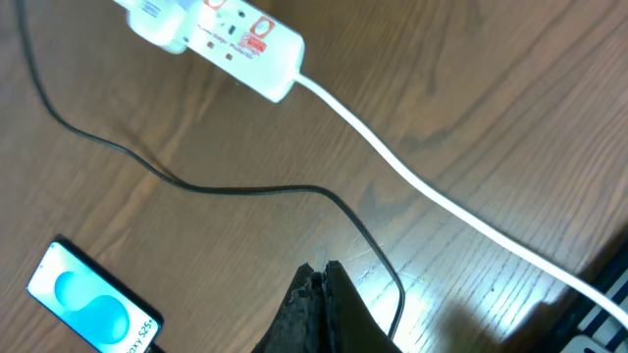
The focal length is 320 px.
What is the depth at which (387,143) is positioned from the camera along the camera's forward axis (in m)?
0.30

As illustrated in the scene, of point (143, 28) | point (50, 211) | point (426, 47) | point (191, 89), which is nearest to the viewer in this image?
point (143, 28)

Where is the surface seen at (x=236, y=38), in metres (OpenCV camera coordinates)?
(-0.068, -0.126, 0.293)

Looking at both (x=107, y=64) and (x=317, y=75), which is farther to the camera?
(x=107, y=64)

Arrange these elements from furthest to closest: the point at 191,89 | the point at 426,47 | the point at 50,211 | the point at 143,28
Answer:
the point at 50,211, the point at 191,89, the point at 426,47, the point at 143,28

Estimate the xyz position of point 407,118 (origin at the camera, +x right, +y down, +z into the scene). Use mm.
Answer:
(91, -54, 299)

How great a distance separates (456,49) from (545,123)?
10.3 centimetres

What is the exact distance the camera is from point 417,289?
0.30 metres

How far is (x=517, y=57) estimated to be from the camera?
0.932 feet

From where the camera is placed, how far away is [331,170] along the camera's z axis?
1.018 feet

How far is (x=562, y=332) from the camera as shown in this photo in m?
0.27

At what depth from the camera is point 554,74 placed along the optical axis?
11.02 inches

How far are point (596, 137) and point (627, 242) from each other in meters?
0.09

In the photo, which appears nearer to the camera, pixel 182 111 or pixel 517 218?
pixel 517 218

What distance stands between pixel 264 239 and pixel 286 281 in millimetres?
48

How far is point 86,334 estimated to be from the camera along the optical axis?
0.35 meters

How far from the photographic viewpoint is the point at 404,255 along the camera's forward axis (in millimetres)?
303

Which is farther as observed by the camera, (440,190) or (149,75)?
(149,75)

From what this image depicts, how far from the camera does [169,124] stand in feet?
1.09

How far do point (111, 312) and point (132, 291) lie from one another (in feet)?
0.10

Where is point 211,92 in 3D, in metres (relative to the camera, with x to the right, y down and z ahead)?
(-0.102, -0.085, 0.326)

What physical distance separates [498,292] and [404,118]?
7.22 inches

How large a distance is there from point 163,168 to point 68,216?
0.428ft
